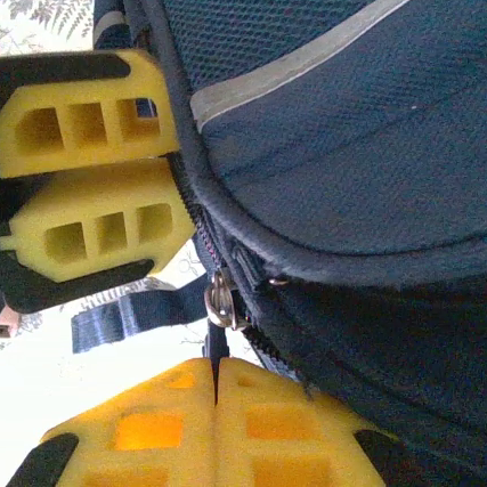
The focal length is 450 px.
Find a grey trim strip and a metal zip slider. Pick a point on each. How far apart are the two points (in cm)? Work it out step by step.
Grey trim strip: at (230, 94), depth ~ 9.5 cm
Metal zip slider: at (222, 315), depth ~ 9.8 cm
Gap in the image plane ~ 4.8 cm
Depth gap = 9.8 - 9.5 = 0.3 cm
Total distance = sqrt(gap in the image plane**2 + depth gap**2) = sqrt(4.8**2 + 0.3**2) = 4.8 cm
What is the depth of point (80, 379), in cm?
28.4
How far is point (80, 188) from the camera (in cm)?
10.9
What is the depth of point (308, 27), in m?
0.091
